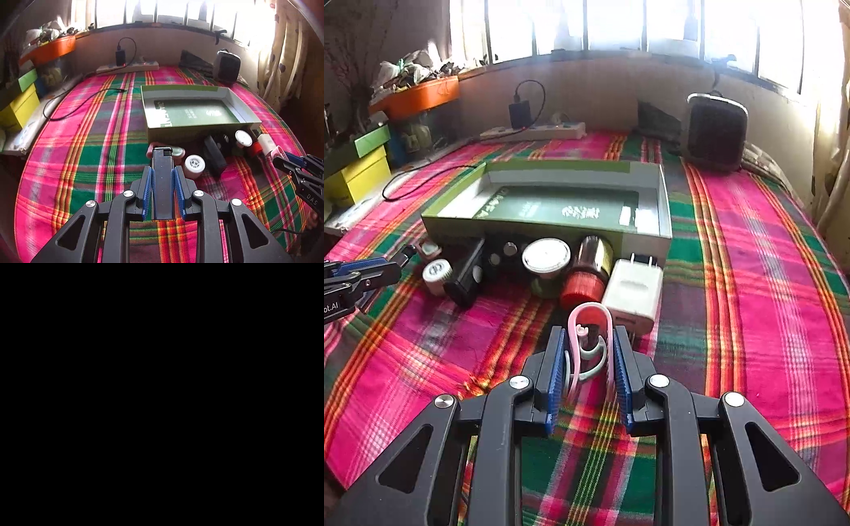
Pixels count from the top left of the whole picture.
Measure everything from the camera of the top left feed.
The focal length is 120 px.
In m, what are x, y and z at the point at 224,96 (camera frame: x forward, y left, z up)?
(0.317, -0.182, 0.119)

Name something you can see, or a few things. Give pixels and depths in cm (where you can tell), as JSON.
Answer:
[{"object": "white-capped jar", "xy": [195, 163], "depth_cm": 15.3}, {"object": "flat black bar", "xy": [162, 182], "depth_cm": 11.1}, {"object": "black block", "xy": [214, 157], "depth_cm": 15.2}, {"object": "power strip", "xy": [129, 67], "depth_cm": 42.4}, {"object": "trailing black cable", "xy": [81, 104]}, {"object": "open green box", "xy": [194, 113], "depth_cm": 25.4}]

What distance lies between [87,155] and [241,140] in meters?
0.24

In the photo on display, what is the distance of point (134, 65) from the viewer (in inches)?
16.83

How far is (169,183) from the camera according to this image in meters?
0.11

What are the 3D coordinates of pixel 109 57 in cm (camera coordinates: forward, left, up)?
(45.9, 24.5, 37.4)

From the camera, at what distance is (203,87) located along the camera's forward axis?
289 mm

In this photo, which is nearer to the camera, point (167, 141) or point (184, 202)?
point (184, 202)

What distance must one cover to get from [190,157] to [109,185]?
0.366 feet

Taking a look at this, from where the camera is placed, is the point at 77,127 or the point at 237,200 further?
the point at 77,127

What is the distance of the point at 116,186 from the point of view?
14.3 cm

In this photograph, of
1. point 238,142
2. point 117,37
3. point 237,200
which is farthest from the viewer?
point 117,37

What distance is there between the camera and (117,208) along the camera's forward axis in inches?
2.40

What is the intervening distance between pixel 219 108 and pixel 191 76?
238 millimetres

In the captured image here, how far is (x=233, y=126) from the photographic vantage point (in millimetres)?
193

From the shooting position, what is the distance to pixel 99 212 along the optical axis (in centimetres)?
6.1

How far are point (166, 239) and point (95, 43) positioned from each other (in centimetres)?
69.2

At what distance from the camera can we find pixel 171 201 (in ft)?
0.33
